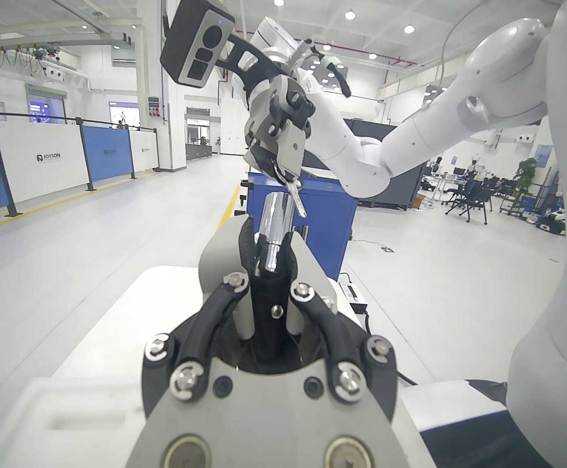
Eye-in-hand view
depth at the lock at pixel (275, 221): 0.1 m
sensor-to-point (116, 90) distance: 5.1 m
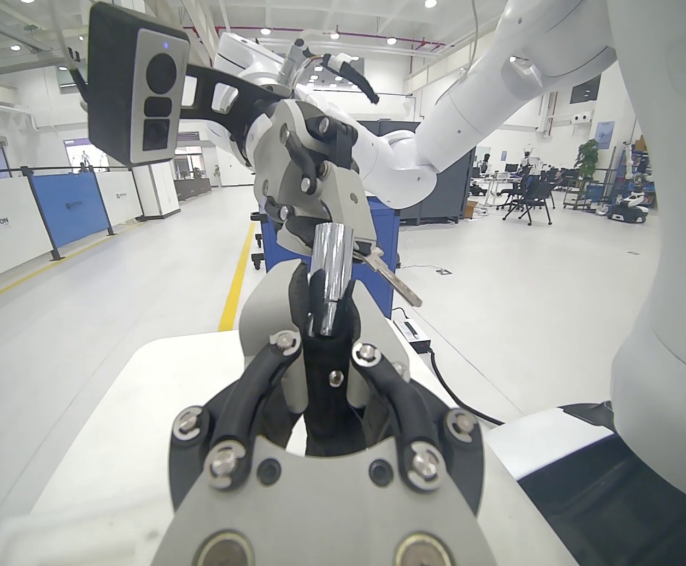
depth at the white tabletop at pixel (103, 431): 0.4 m
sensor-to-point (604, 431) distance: 0.6 m
